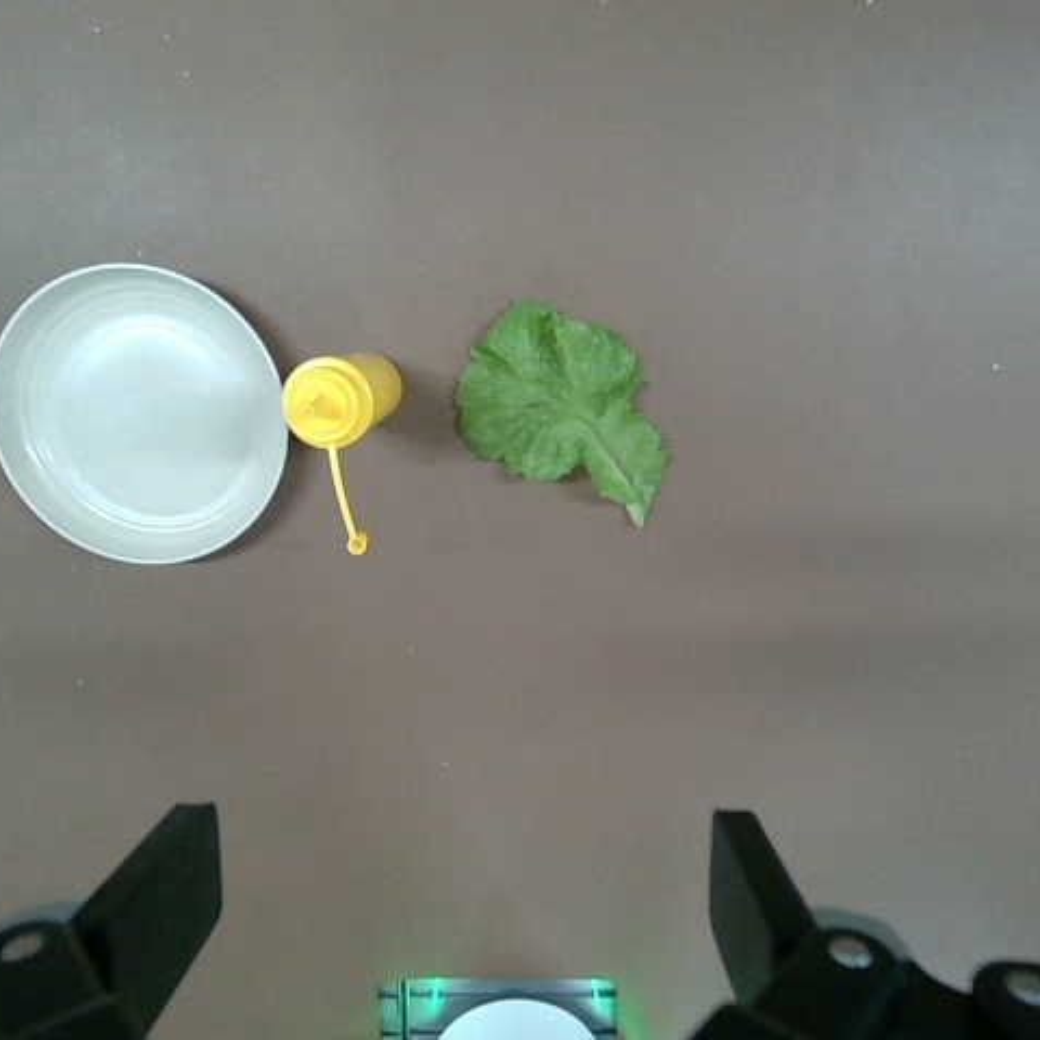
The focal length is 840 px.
In reality, the leaf at (x=549, y=380) is 5.7 inches wide.
Of the yellow bottle at (x=336, y=399) and the leaf at (x=549, y=380), the camera is farther from the leaf.
Measured point to point, the leaf at (x=549, y=380) and the yellow bottle at (x=336, y=399) are 7.1 inches apart.
